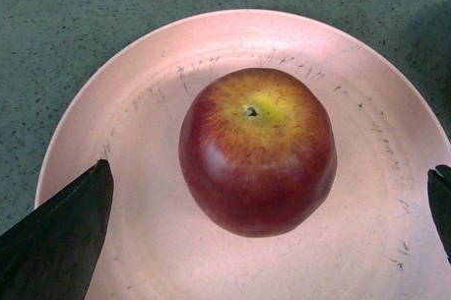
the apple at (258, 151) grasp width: 70 millimeters
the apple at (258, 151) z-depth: 164 millimeters
